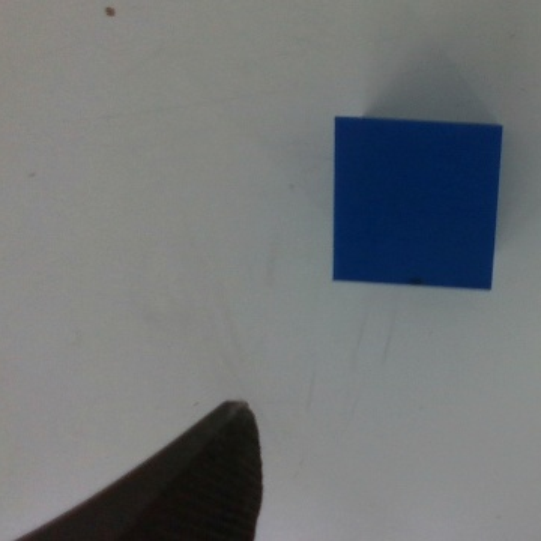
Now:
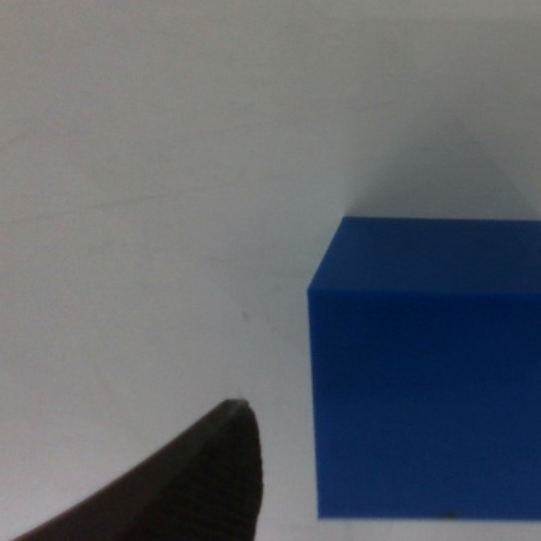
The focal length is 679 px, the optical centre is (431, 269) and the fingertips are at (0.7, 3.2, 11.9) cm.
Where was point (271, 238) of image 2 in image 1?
[312, 130]
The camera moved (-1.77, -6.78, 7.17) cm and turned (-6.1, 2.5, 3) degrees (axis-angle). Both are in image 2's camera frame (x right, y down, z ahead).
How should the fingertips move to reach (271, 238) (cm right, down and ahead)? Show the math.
Match in image 1: (312, 130)
Lens distortion: small
With the camera's turn undone = (312, 130) rotated by (6.1, -2.5, -3) degrees = (268, 59)
Disparity in y = 59 - 238 = -179 px
Pixels from centre = 59 - 269 = -210 px
Depth = (focal length × move down - pixels from centre × move ahead) / disparity = (679 × (-6.78) - (-210) × 7.17) / (-179) = (-4603.62 - (-1505.7)) / (-179) = -3097.92 / (-179) = 17.3 cm
Right of the camera = (x - centre x) × depth / focal length = (271 - 431) × 17.3 / 679 = -4.1 cm
Down from the camera = (y - centre y) × depth / focal length = (238 - 269) × 17.3 / 679 = -0.8 cm
Offset = (right, down, depth) - fingertips = (-4.1, -0.8, 17.3) - (0.7, 3.2, 11.9) = (-4.8, -4.0, 5.4) cm
If I closed now, would that point be between the fingertips? no
